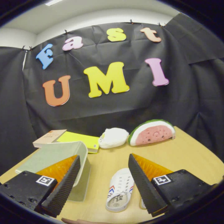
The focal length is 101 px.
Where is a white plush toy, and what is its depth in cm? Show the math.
Location: (113, 137)
Edges: (97, 140), (128, 135)
Size in the image = sqrt((128 - 97)^2 + (140 - 135)^2) = 31 px
Actual size: about 18.8 cm
Depth = focal length * actual size / size in the image = 101 * 18.8 / 31 = 61.3 cm
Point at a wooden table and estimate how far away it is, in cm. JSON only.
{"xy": [182, 155], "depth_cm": 32.5}
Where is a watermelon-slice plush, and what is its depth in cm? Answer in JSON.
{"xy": [152, 132], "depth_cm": 51.2}
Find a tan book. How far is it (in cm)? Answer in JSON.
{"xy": [49, 137], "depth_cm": 59.0}
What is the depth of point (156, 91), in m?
0.749
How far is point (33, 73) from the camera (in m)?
0.824
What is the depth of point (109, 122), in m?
0.851
